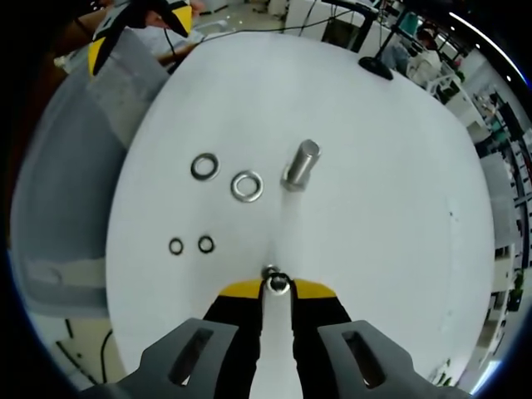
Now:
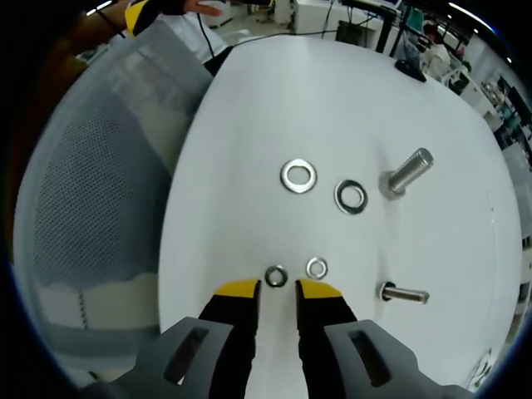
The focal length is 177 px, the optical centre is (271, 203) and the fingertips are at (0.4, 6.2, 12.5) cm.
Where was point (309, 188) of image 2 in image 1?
[212, 177]
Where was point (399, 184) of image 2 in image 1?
[298, 177]
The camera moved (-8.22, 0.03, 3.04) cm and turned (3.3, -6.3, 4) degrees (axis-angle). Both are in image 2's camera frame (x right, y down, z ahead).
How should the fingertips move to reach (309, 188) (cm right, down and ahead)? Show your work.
In image 1: (212, 177)
Lens distortion: small
With the camera's turn undone = (212, 177) rotated by (-3.3, 6.3, -4) degrees = (232, 191)
Parallax in x = 232 - 309 = -77 px
Pixels from centre = 232 - 271 = -39 px
Depth = (focal length * move right - pixels from centre * move ahead) / parallax = (177 * (-8.22) - (-39) * 3.04) / (-77) = (-1454.94 - (-118.56)) / (-77) = -1336.38 / (-77) = 17.4 cm
Right of the camera = (x - centre x) * depth / focal length = (309 - 271) * 17.4 / 177 = 3.7 cm
Down from the camera = (y - centre y) * depth / focal length = (188 - 203) * 17.4 / 177 = -1.5 cm
From the fingertips = (right, down, depth) - fingertips = (3.7, -1.5, 17.4) - (0.4, 6.2, 12.5) = (3.3, -7.7, 4.9) cm
Is that point where the fingertips would close? no
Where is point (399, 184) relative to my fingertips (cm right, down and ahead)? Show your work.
In image 1: (298, 177)
Lens distortion: too large to triangulate
Depth by eye ≈ 13.8 cm
Right of the camera ≈ 12.3 cm
Down from the camera ≈ -1.8 cm
From the fingertips = (right, down, depth) - fingertips = (12.3, -1.8, 13.8) - (0.4, 6.2, 12.5) = (11.9, -8.0, 1.3) cm
Is that point where the fingertips would close? no
